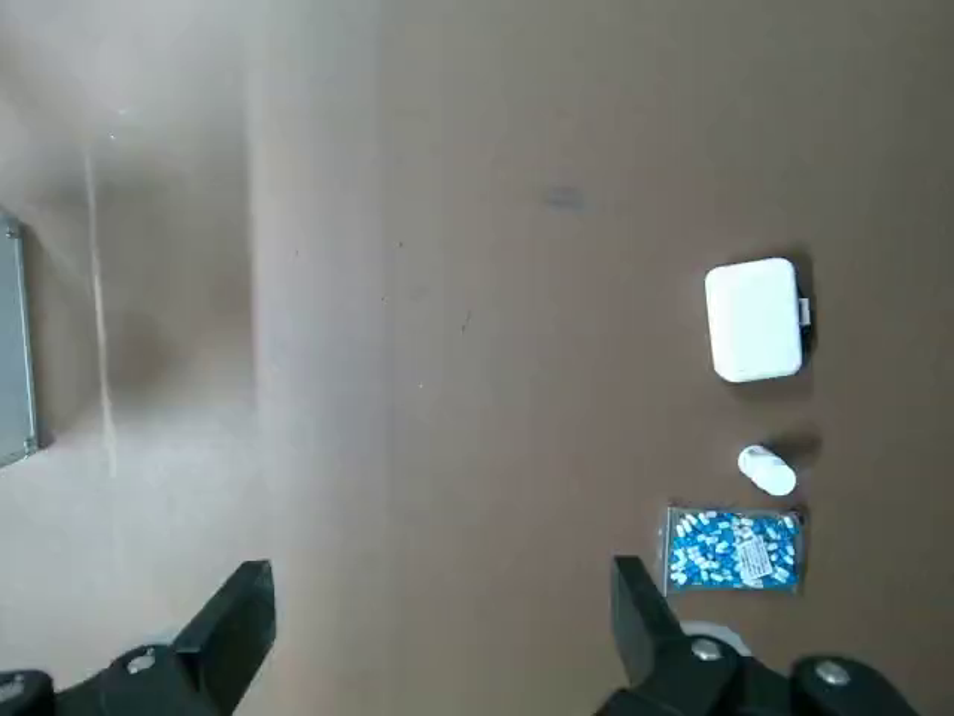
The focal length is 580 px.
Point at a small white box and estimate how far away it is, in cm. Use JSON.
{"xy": [753, 305], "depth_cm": 51.5}
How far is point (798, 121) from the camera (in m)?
0.524
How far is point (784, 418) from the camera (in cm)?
56.5
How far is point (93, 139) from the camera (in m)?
0.558
